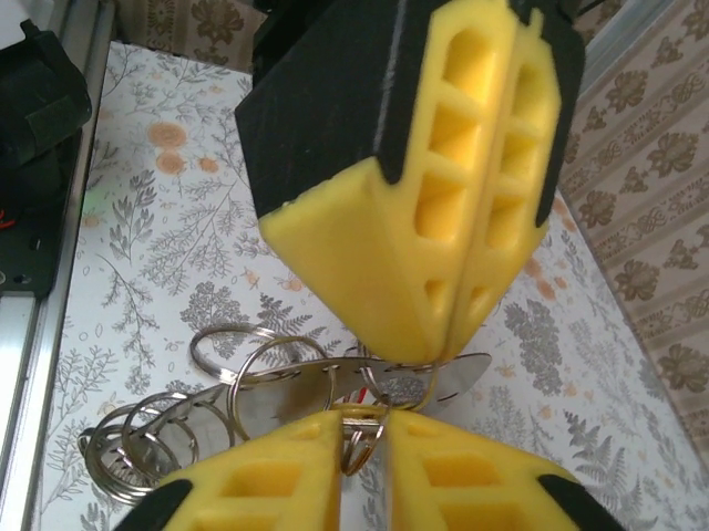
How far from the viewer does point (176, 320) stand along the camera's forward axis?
0.373 m

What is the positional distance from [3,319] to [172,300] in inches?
4.66

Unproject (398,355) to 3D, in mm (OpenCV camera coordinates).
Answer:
(8, 17, 82)

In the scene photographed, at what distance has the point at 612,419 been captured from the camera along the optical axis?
0.523 m

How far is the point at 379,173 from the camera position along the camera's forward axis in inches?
2.40

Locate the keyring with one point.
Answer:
[142, 439]

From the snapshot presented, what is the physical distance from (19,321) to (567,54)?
1.284ft

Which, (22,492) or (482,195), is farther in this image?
(22,492)

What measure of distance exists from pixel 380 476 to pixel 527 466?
0.345 m

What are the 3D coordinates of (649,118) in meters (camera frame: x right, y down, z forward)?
(0.459, -0.230, 0.672)

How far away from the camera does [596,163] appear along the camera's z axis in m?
0.750

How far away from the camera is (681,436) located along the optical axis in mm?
559

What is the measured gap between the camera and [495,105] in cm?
7.3

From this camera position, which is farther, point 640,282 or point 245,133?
point 640,282

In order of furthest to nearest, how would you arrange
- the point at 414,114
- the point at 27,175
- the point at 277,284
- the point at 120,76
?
the point at 120,76 → the point at 277,284 → the point at 27,175 → the point at 414,114

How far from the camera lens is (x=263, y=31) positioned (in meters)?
0.099

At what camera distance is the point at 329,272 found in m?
0.078

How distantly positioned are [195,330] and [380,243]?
13.64 inches
